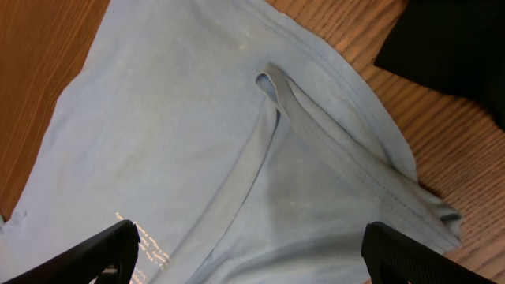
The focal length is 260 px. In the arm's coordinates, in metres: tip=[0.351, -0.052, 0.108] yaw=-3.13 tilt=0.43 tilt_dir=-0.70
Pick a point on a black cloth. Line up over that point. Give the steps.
Black cloth: pixel (443, 50)
Spot straight below the gripper: (298, 164)
Gap right in the picture ≈ 0.087 m
Gap up in the picture ≈ 0.081 m
Picture right, in the arm's axes = (cos(yaw), sin(yaw)) = (cos(-3.13), sin(-3.13)) = (-1.000, -0.012)
Picture up, in the arm's axes = (-sin(yaw), cos(yaw)) = (0.012, -1.000)
Move = gap right · picture right + gap up · picture up = 0.087 · (-1.000, -0.012) + 0.081 · (0.012, -1.000) = (-0.086, -0.082) m
Goal = tip + move = (0.351, -0.052) + (-0.086, -0.082) = (0.265, -0.134) m
Distance to move = √((-0.086)² + (-0.082)²) = 0.119 m
Lined up before moving (within 0.02 m)? 0.119 ≥ 0.02, so no
